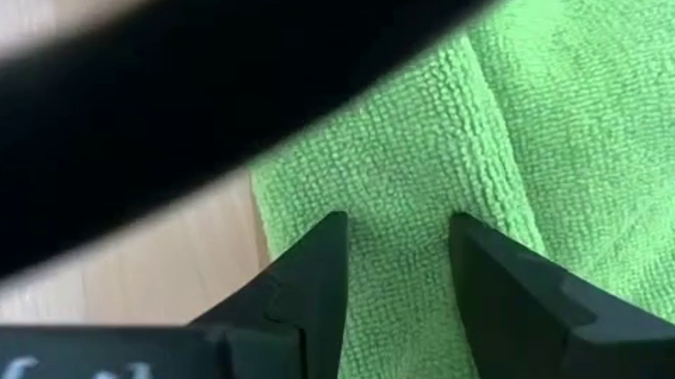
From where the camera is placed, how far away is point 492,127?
107mm

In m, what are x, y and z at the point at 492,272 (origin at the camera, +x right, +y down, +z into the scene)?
(0.027, 0.014, 0.079)

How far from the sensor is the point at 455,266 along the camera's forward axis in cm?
9.8

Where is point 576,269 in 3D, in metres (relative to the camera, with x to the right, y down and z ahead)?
(0.062, 0.021, 0.116)

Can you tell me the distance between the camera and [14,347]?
0.037m

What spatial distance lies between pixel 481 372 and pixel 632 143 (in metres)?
0.076

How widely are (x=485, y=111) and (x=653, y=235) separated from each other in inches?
2.53

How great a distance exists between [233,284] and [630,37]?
13.2 cm

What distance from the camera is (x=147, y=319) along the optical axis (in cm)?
12.0

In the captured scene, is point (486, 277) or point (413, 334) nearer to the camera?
point (486, 277)

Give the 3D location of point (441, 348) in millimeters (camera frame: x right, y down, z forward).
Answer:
(25, 38, 108)

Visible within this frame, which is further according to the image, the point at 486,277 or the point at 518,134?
the point at 518,134

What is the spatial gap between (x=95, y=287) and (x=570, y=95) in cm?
13.4

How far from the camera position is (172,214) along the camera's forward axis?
12.2 cm

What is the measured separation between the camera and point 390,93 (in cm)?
11.0

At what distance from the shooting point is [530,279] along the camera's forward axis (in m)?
0.072

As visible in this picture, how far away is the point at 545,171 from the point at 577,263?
0.025 metres

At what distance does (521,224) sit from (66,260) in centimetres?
11.6

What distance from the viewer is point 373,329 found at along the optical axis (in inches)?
4.47

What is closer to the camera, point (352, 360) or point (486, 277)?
point (486, 277)

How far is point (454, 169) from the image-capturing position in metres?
0.107
